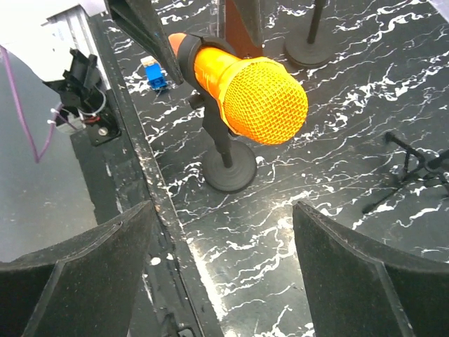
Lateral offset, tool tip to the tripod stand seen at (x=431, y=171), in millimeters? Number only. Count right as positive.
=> +317
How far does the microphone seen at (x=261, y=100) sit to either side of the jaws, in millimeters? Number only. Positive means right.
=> +21
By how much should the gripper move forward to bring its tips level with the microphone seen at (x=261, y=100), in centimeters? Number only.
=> 4.1
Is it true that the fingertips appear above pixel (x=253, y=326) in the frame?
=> yes
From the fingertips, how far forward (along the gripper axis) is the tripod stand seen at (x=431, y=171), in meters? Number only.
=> 0.189
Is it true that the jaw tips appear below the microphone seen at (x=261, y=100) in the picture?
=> yes
